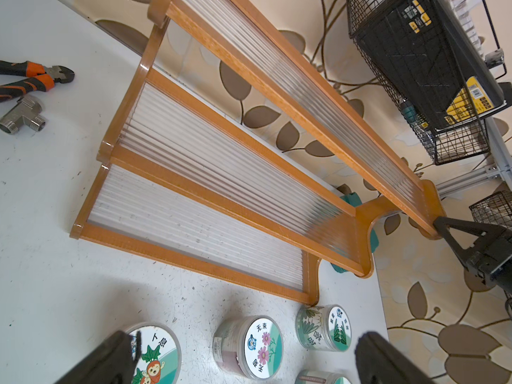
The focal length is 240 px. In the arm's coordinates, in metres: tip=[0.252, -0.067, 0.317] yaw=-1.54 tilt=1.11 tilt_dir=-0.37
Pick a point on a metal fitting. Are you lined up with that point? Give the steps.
Metal fitting: pixel (24, 114)
Where the gripper would land if it went straight down: (102, 347)
Gap right in the image ~ -0.170 m
Gap up in the image ~ 0.264 m
Image right, in the arm's axes = (cos(yaw), sin(yaw)) = (cos(-1.54), sin(-1.54)) = (0.031, -1.000)
Image up, in the arm's axes = (-sin(yaw), cos(yaw)) = (1.000, 0.031)
Move = gap right * image right + gap up * image up = -0.170 * (0.031, -1.000) + 0.264 * (1.000, 0.031) = (0.259, 0.178) m
Goal = tip + move = (0.252, -0.067) + (0.259, 0.178) = (0.511, 0.111) m
Length of the move = sqrt(0.259**2 + 0.178**2) = 0.314 m
Lined up (within 0.02 m)? 0.314 >= 0.02, so no
